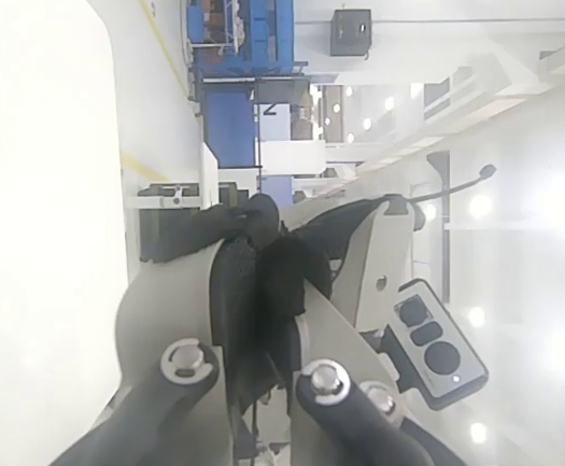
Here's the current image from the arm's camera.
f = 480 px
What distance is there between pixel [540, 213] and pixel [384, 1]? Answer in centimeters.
251 centimeters.
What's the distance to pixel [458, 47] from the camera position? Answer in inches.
187 inches.
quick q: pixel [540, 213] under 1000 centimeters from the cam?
Yes.
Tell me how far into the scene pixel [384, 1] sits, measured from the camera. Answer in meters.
4.61 meters.
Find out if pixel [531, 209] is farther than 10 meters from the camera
No.
